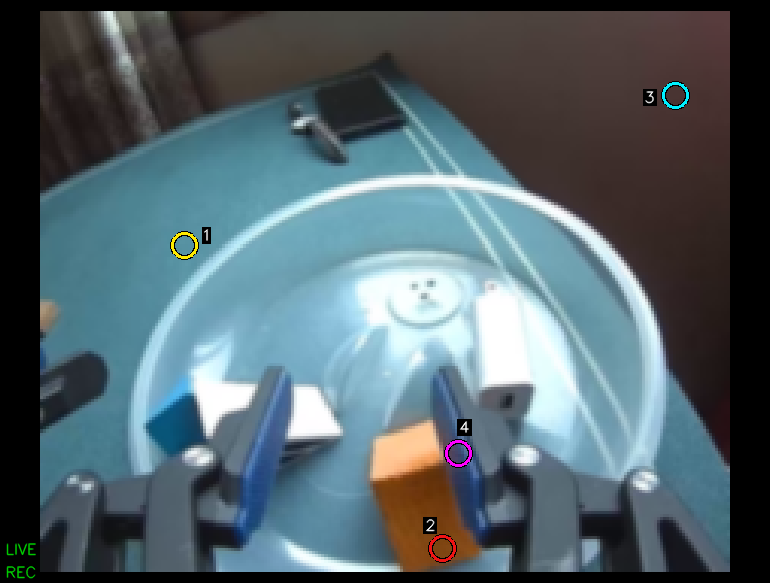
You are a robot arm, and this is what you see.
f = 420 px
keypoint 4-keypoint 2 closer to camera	Keypoint 4.
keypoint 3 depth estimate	36.0 centimeters.
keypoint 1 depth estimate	29.7 centimeters.
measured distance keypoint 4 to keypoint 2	5.8 centimeters.
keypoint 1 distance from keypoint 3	54.0 centimeters.
